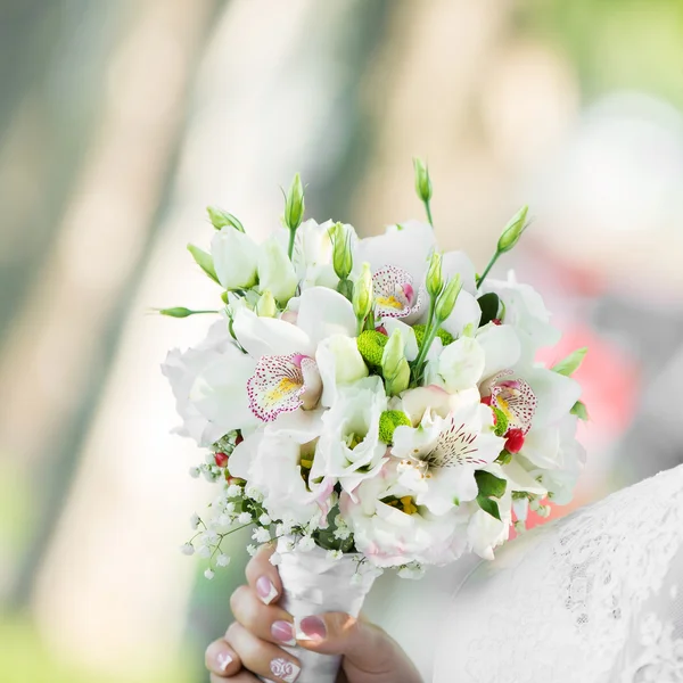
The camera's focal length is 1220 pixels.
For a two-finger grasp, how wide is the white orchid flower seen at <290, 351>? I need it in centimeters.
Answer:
7.5
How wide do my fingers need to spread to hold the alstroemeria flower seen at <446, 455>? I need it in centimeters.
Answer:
5.6
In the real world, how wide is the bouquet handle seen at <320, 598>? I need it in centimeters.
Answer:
4.7
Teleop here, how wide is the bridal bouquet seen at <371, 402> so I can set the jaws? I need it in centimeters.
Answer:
23.6
